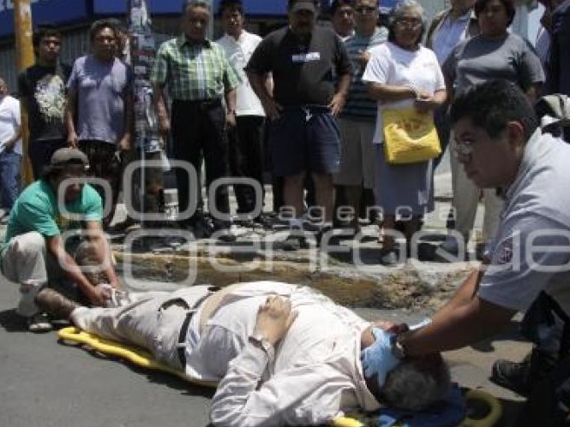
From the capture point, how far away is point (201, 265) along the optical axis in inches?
214

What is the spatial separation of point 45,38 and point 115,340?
3.45m

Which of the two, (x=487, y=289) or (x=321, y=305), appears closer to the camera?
(x=487, y=289)

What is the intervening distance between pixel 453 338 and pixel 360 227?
12.2 feet

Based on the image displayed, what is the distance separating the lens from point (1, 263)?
4.62 meters

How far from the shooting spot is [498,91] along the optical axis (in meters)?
2.59

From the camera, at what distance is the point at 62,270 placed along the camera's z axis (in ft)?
15.4

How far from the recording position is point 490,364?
377cm

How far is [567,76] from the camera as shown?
12.5 feet

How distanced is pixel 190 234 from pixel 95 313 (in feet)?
6.26

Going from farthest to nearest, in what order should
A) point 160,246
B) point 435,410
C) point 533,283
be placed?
point 160,246, point 435,410, point 533,283

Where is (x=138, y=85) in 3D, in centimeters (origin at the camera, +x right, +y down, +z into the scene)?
(-118, -103, 607)

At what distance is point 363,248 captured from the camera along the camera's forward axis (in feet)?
17.9

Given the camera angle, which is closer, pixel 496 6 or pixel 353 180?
pixel 496 6

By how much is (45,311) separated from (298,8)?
2.79 meters

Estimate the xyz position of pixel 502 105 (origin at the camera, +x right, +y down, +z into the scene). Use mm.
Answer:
(754, -374, 2571)

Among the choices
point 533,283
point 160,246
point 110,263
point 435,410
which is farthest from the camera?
point 160,246

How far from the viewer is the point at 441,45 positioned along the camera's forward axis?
577 cm

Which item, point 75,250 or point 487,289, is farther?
point 75,250

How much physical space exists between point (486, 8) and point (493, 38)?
20cm

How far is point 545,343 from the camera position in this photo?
3.29 metres

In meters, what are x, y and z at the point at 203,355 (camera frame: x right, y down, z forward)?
(-0.37, 0.64, 3.37)

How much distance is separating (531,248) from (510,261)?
83 mm
